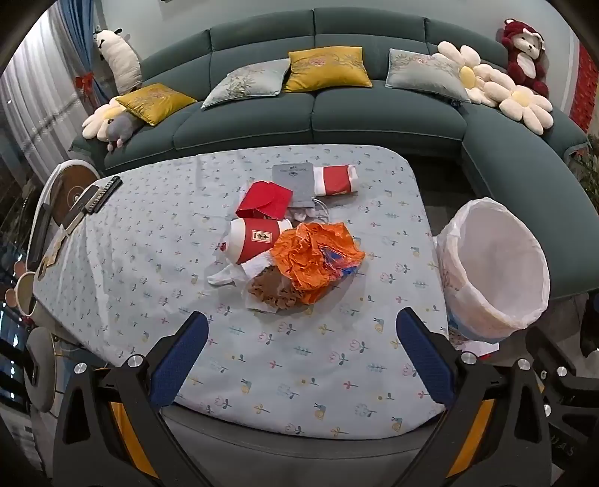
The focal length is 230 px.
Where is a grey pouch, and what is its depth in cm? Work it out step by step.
Location: (296, 178)
Endpoints: (281, 186), (314, 185)
Span in the image = √((314 − 281)² + (186 − 185)²) = 33 px
True span ≈ 5.8 cm
Distance from the camera = focal length × true span ÷ span in the image = 230 × 5.8 ÷ 33 = 40.4 cm
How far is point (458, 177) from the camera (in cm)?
105.5
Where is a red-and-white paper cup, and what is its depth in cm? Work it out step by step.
Location: (331, 180)
Endpoints: (314, 181), (357, 179)
Span in the image = √((357 − 314)² + (181 − 179)²) = 43 px
True span ≈ 7.8 cm
Distance from the camera = focal length × true span ÷ span in the image = 230 × 7.8 ÷ 43 = 41.7 cm
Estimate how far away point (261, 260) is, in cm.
28.1
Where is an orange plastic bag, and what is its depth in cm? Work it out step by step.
Location: (315, 254)
Endpoints: (296, 227), (336, 280)
Span in the image = √((336 − 296)² + (280 − 227)²) = 66 px
True span ≈ 8.2 cm
Distance from the camera = focal length × true span ÷ span in the image = 230 × 8.2 ÷ 66 = 28.6 cm
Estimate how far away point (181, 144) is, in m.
0.968
